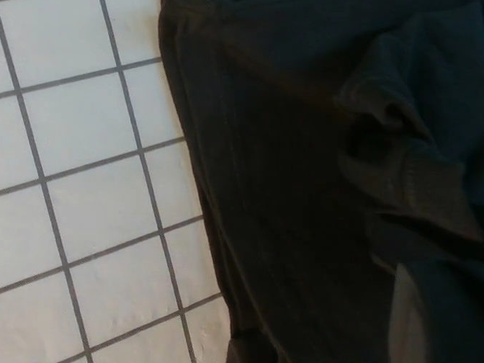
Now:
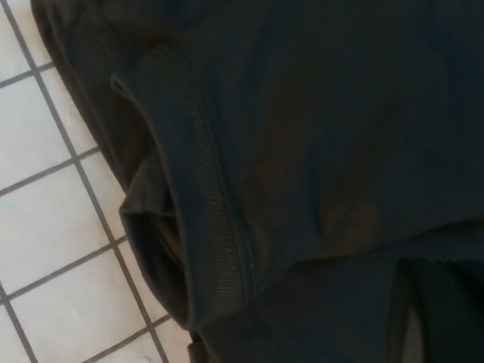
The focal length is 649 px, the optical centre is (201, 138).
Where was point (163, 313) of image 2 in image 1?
out of view
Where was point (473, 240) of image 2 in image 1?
out of view
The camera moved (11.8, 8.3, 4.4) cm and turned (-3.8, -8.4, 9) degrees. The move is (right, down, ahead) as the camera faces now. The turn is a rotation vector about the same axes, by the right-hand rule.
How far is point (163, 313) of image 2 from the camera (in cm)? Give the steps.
Same point in image 1: out of view, so can't triangulate
Estimated depth ≈ 27.7 cm
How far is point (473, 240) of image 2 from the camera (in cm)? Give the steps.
Same point in image 1: out of view, so can't triangulate
Estimated depth ≈ 28.5 cm
